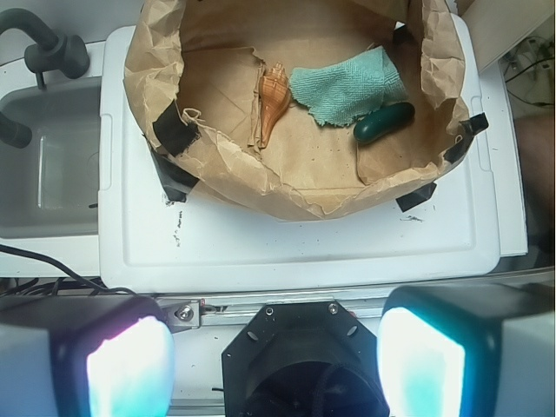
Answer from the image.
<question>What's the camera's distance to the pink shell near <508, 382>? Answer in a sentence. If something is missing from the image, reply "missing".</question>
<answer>missing</answer>
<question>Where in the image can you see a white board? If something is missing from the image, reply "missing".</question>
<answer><304, 243></answer>
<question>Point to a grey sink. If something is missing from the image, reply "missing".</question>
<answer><44, 166></answer>
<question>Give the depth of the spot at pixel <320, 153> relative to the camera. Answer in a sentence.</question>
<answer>The camera sees the spot at pixel <320, 153> at a depth of 11.7 inches.</answer>
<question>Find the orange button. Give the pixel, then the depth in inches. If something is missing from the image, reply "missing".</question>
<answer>missing</answer>
